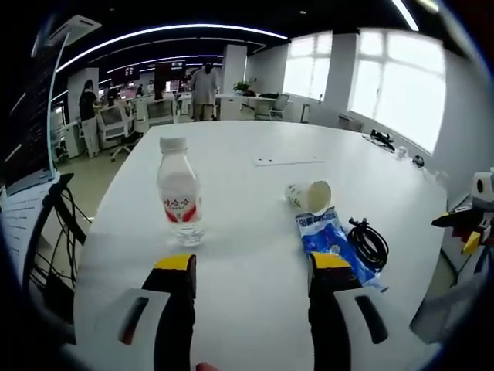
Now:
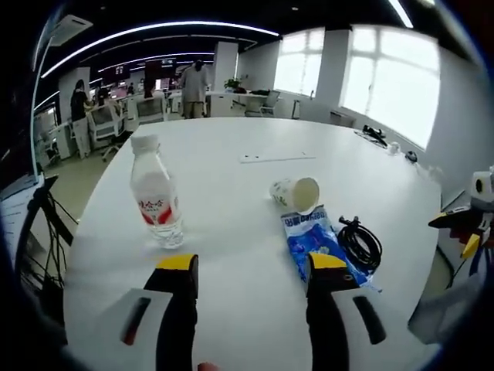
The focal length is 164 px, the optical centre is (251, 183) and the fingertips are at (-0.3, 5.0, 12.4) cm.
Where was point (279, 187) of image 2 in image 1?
[294, 189]
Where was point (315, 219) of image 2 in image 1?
[327, 220]
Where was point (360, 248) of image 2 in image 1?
[369, 248]
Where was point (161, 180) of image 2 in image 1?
[187, 180]
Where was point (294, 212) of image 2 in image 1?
[308, 213]
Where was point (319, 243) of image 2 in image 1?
[331, 242]
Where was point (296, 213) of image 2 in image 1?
[309, 214]
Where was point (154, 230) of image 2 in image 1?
[176, 228]
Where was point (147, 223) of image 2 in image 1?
[170, 221]
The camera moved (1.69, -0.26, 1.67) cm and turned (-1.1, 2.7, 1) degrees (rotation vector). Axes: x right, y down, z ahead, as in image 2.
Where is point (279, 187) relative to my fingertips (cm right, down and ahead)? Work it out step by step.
In image 1: (294, 189)
Lens distortion: small
Corrected for the turn = (294, 189) rotated by (1.1, -2.7, -1) degrees = (286, 185)
Shift in x = 286 - 279 = 7 px, too small to triangulate
Estimated depth ~ 30.0 cm
Right of the camera = (x - centre x) * depth / focal length = (279 - 251) * 30.0 / 164 = 5.1 cm
Down from the camera = (y - centre y) * depth / focal length = (187 - 183) * 30.0 / 164 = 0.7 cm
Offset = (right, down, depth) - fingertips = (5.1, 0.7, 30.0) - (-0.3, 5.0, 12.4) = (5.4, -4.3, 17.6) cm
Between the fingers? no
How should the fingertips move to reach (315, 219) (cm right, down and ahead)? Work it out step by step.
In image 1: (327, 220)
Lens distortion: small
Corrected for the turn = (327, 220) rotated by (1.1, -2.7, -1) degrees = (318, 215)
Shift in y = 215 - 219 = -4 px, too small to triangulate
Estimated depth ~ 29.1 cm
Right of the camera ~ 12.2 cm
Down from the camera ~ 6.9 cm
Offset = (right, down, depth) - fingertips = (12.2, 6.9, 29.1) - (-0.3, 5.0, 12.4) = (12.5, 1.9, 16.7) cm
Between the fingers? no
